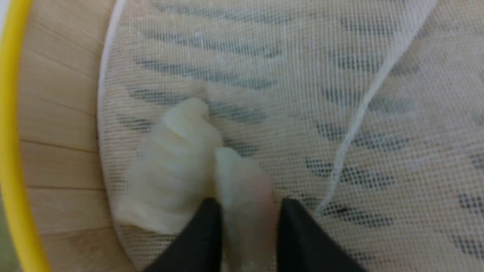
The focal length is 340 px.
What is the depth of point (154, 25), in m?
0.146
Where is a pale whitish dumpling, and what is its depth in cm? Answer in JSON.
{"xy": [168, 176], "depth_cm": 11.8}
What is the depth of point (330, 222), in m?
0.115
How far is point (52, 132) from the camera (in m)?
0.121
